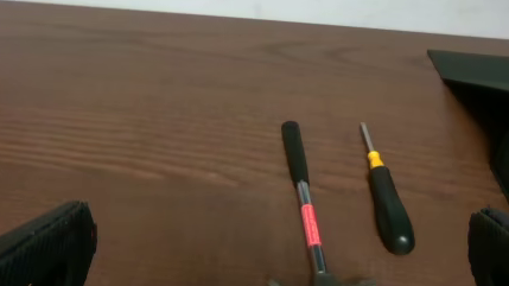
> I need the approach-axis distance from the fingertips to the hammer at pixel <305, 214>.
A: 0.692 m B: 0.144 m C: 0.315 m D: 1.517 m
B: 0.144 m
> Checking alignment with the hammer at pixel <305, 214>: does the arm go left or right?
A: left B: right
B: right
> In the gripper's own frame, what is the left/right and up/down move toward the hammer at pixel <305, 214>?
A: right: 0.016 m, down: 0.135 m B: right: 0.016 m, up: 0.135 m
A: right: 0.016 m, down: 0.135 m
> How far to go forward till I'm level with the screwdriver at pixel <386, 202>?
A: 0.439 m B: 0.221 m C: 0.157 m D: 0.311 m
C: 0.157 m
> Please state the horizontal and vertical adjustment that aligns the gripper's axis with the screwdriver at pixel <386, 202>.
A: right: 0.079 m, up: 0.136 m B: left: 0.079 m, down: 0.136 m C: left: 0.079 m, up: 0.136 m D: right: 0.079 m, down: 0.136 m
D: right: 0.079 m, down: 0.136 m
